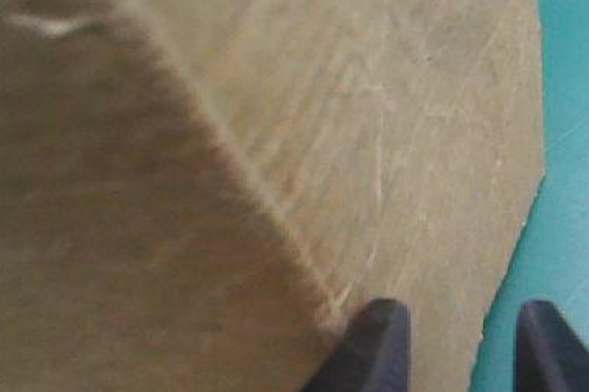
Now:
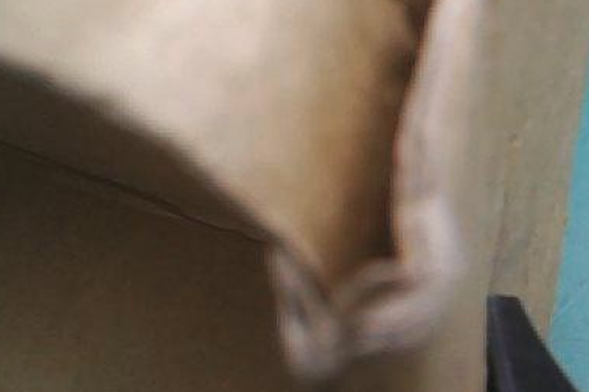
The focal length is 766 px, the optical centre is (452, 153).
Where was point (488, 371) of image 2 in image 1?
on the gripper
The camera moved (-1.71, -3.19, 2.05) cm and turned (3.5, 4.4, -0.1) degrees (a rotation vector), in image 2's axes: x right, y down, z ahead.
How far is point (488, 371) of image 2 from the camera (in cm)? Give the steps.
Match in image 1: it moves with the camera, so can't triangulate
Estimated depth ≈ 9.7 cm
